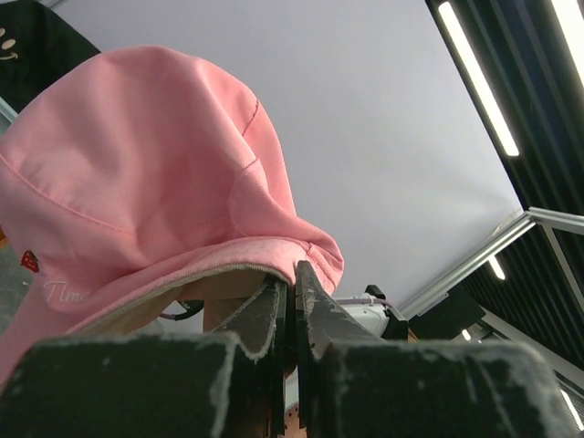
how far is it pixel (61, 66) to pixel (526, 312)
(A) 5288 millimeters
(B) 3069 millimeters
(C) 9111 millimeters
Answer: A
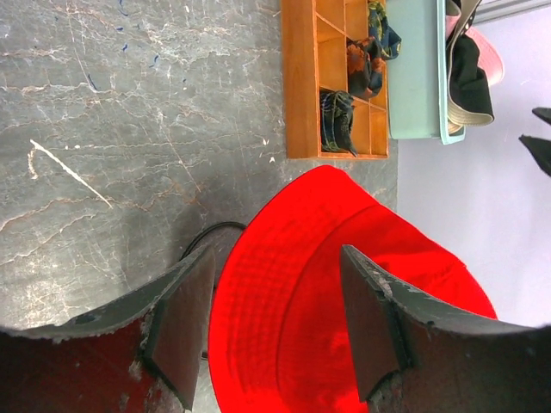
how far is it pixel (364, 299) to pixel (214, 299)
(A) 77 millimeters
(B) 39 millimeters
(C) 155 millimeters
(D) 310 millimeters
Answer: C
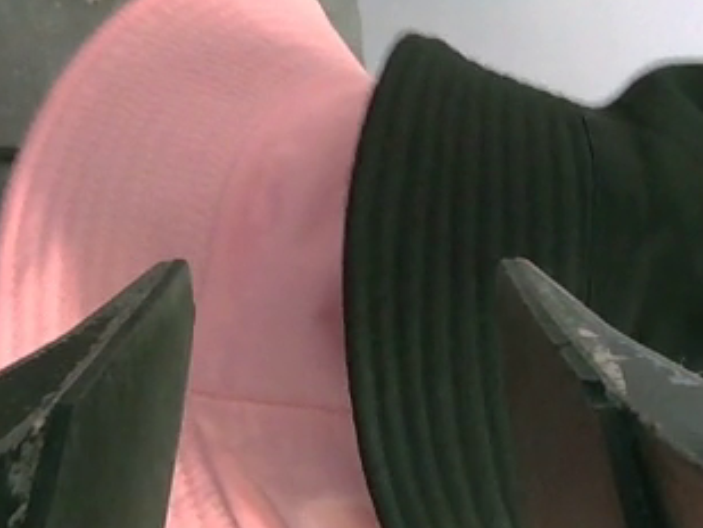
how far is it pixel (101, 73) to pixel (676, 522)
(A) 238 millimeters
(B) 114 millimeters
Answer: A
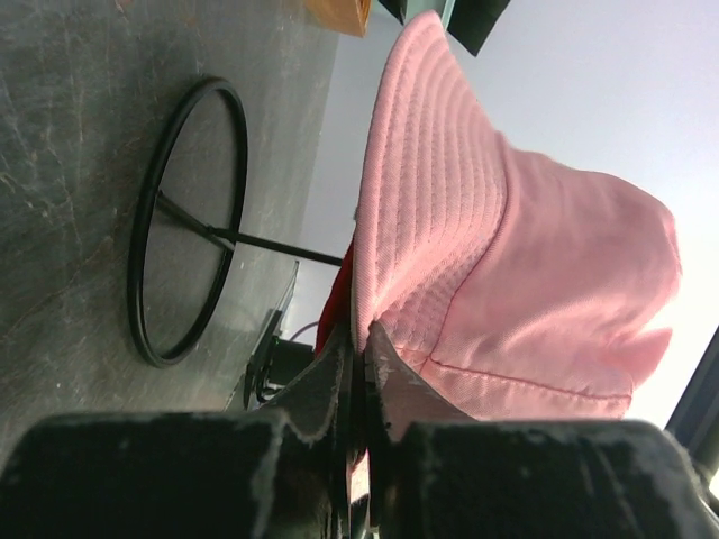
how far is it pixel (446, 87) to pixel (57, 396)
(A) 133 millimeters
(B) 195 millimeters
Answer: B
